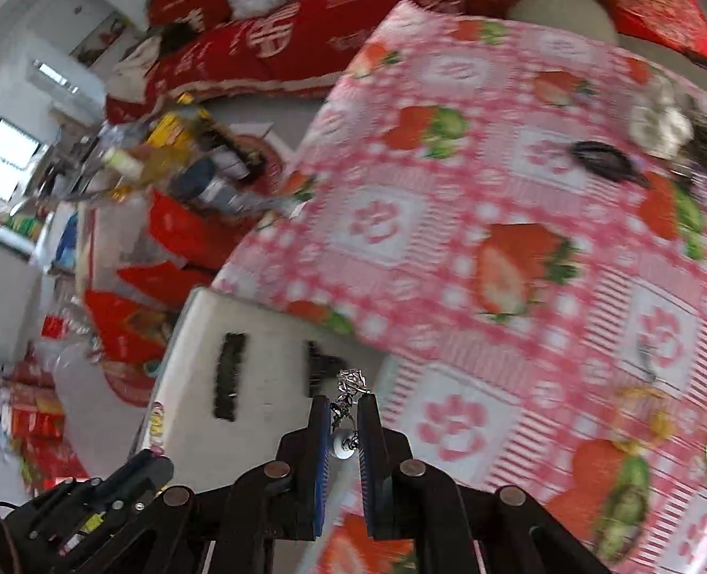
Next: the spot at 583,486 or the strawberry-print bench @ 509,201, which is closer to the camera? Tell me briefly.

That's the spot at 583,486.

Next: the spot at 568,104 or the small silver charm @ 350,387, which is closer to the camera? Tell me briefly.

That's the small silver charm @ 350,387.

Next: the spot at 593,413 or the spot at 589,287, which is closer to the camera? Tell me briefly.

That's the spot at 593,413.

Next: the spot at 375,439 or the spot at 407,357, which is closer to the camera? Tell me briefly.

That's the spot at 375,439.

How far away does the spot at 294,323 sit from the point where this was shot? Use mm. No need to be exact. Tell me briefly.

Approximately 249 mm.

